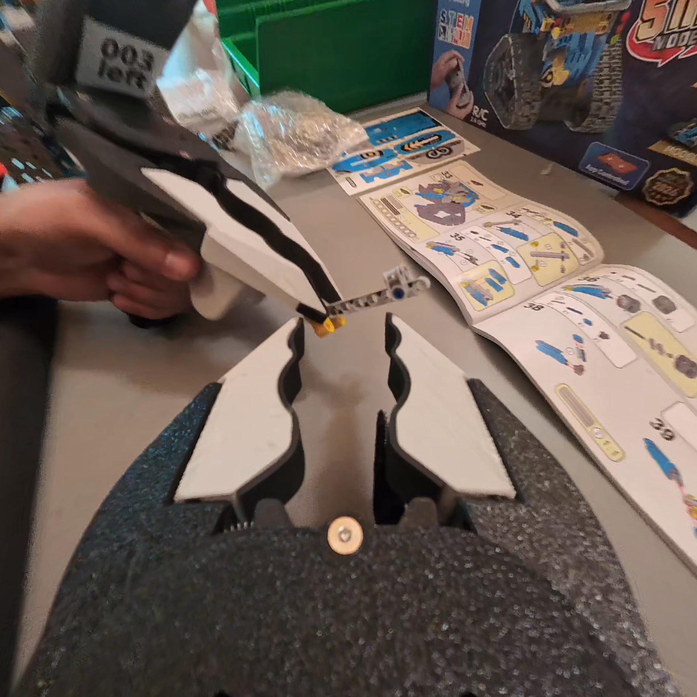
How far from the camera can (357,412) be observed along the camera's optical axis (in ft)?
0.617

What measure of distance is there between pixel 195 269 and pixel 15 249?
11.6cm

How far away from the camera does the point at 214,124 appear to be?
0.404m

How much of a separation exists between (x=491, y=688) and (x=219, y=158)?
0.231m

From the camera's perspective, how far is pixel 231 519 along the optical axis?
0.062 m

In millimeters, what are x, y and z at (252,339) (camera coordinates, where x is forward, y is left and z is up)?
(222, 73, 7)

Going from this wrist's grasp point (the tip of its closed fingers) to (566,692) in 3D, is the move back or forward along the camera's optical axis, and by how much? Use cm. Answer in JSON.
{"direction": "back", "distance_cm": 11.6}

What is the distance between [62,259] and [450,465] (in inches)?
9.08

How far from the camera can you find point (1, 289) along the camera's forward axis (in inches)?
7.69

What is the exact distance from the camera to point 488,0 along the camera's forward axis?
278 mm

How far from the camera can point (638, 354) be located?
0.184 m

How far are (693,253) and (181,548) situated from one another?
378mm

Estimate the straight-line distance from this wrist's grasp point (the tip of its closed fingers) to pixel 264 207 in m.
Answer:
0.087

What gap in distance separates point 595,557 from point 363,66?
498 mm

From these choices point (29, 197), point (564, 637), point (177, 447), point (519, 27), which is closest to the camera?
point (564, 637)

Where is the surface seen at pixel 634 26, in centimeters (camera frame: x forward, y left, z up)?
(21.6, -21.1, 23.8)

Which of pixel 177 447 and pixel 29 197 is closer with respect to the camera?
pixel 177 447

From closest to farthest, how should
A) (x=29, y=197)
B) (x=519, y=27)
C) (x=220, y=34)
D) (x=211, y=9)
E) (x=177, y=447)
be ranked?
(x=177, y=447) → (x=29, y=197) → (x=519, y=27) → (x=220, y=34) → (x=211, y=9)

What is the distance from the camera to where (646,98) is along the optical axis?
231 mm

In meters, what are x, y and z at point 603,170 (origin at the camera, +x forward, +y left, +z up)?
(0.281, -0.245, 0.171)

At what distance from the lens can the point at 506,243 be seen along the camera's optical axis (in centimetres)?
23.2

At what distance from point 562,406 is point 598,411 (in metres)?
0.020

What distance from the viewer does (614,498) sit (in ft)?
0.507

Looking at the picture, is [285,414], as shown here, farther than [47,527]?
No

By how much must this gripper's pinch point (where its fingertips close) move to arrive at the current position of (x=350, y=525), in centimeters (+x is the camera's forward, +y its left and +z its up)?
(-9.7, -0.1, -4.8)

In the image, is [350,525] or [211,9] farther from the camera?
[211,9]

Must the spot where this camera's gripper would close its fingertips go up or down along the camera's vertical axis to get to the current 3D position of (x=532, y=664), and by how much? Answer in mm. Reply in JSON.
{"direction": "down", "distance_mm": 57}
